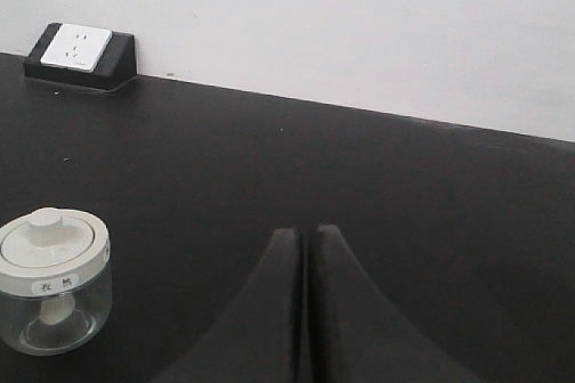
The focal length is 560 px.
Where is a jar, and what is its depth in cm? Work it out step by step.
Position in the image: (49, 279)
Edge pixels: (45, 208), (53, 354)
Size in pixels = sqrt((53 - 45)**2 + (354 - 208)**2) = 146 px
True size ~ 10.5 cm
Distance from the camera = focal length * true size / size in pixels = 560 * 10.5 / 146 = 40.3 cm
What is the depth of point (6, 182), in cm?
61.8
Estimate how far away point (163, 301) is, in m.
0.477
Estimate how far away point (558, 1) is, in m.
0.793
